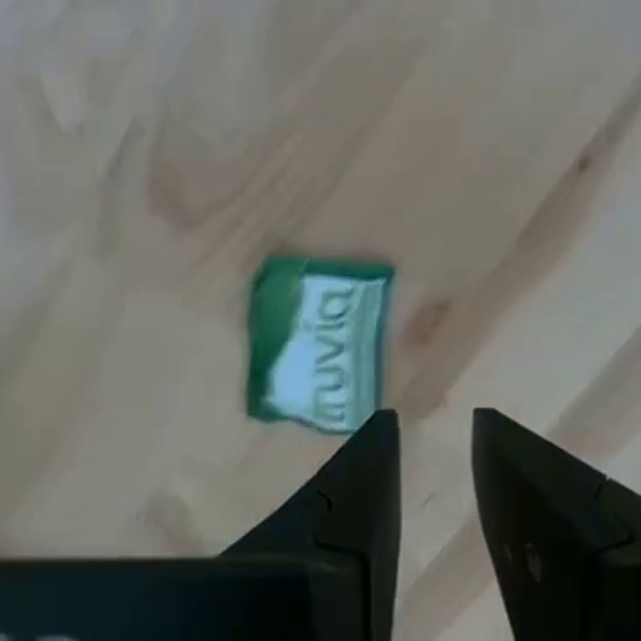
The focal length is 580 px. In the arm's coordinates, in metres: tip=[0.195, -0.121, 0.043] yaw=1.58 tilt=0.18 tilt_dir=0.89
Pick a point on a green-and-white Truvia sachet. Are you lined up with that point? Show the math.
Green-and-white Truvia sachet: pixel (319, 344)
Spot straight below the gripper: (389, 309)
Offset right in the image ~ -0.019 m
Offset up in the image ~ -0.008 m
Image right, in the arm's axes = (cos(yaw), sin(yaw)) = (cos(1.58), sin(1.58)) = (-0.009, 1.000)
Image up, in the arm's axes = (-sin(yaw), cos(yaw)) = (-1.000, -0.009)
Move = offset right * image right + offset up * image up = -0.019 * (-0.009, 1.000) + (-0.008) * (-1.000, -0.009) = (0.008, -0.019) m
New position = tip + move = (0.195, -0.121) + (0.008, -0.019) = (0.203, -0.140) m
Length of the move = sqrt(0.008**2 + (-0.019)**2) = 0.021 m
Lined up (within 0.02 m)? 0.021 >= 0.02, so no
